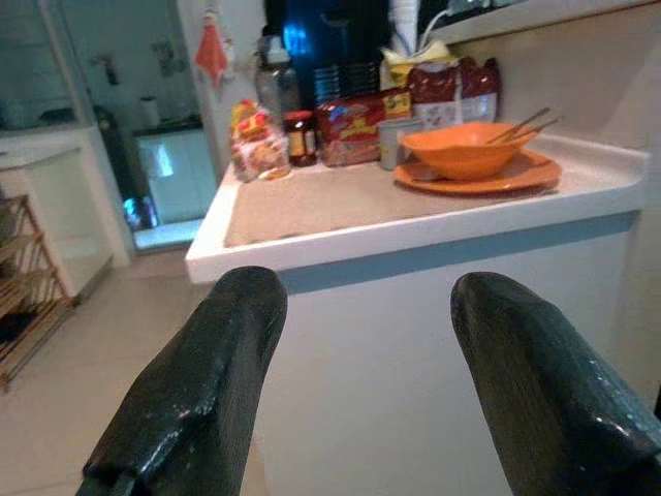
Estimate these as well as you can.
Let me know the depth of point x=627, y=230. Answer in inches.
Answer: 22.1 in.
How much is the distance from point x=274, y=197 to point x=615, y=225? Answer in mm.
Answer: 480 mm.
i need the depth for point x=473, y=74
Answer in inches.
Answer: 31.3 in.
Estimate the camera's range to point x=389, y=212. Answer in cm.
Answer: 53.1 cm.
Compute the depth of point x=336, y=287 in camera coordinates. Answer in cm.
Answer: 52.4 cm.
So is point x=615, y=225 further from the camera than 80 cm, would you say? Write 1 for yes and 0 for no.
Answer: 0
